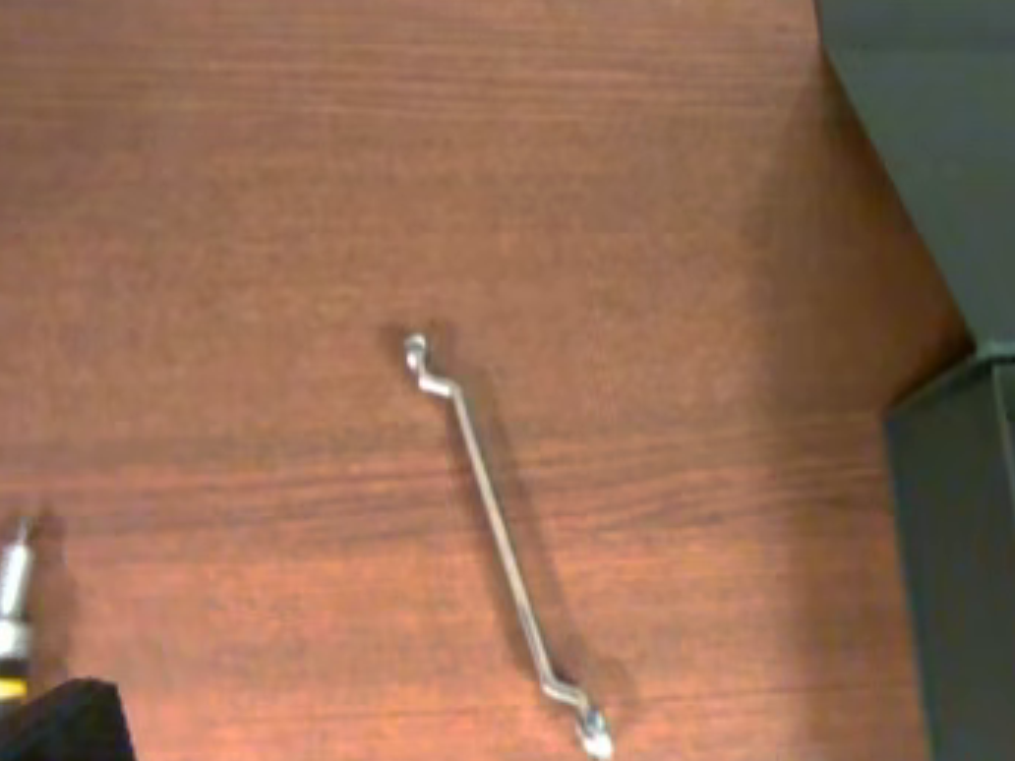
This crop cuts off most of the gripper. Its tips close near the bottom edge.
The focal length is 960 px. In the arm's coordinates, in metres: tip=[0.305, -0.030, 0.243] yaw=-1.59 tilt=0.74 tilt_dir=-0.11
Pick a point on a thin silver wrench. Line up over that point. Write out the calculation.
Thin silver wrench: at (591, 724)
Where the gripper would land: (523, 679)
Gap right in the picture ≈ 0.023 m
Gap up in the picture ≈ -0.015 m
Picture right, in the arm's axes = (cos(yaw), sin(yaw)) = (cos(-1.59), sin(-1.59)) = (-0.019, -1.000)
Picture up, in the arm's axes = (-sin(yaw), cos(yaw)) = (1.000, -0.019)
Move = gap right · picture right + gap up · picture up = 0.023 · (-0.019, -1.000) + (-0.015) · (1.000, -0.019) = (-0.015, -0.023) m
Goal = tip + move = (0.305, -0.030) + (-0.015, -0.023) = (0.290, -0.053) m
Length of the move = √((-0.015)² + (-0.023)²) = 0.027 m
Lined up to begin with (within 0.02 m)? 0.027 ≥ 0.02, so no
